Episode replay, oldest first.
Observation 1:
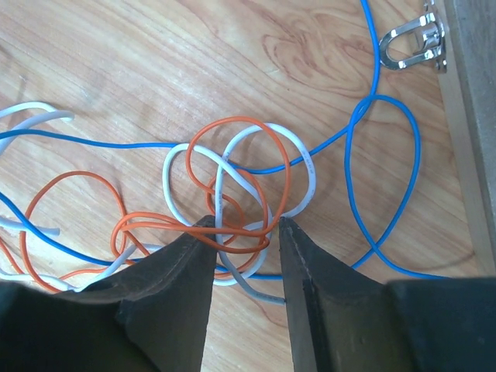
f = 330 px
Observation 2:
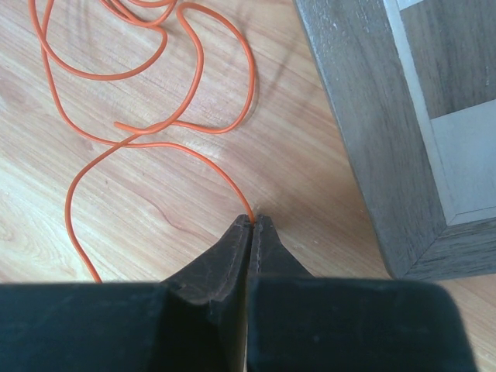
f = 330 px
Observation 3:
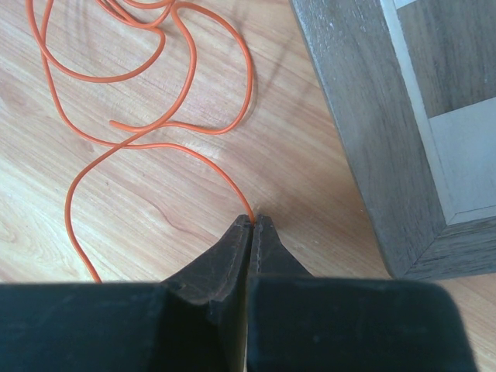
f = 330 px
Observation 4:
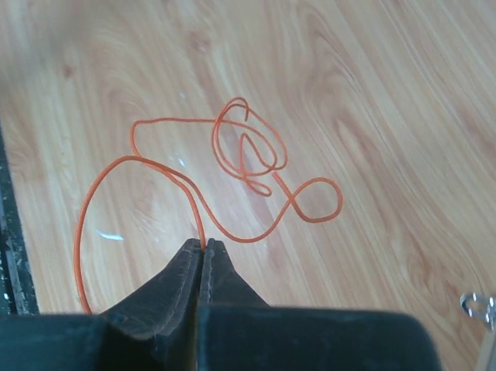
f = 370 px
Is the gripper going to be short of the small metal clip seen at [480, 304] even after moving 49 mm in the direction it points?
no
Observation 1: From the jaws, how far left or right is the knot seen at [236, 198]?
6 mm to the left
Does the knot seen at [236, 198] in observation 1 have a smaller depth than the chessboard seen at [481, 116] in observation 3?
no
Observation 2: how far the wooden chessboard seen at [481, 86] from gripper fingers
99 mm
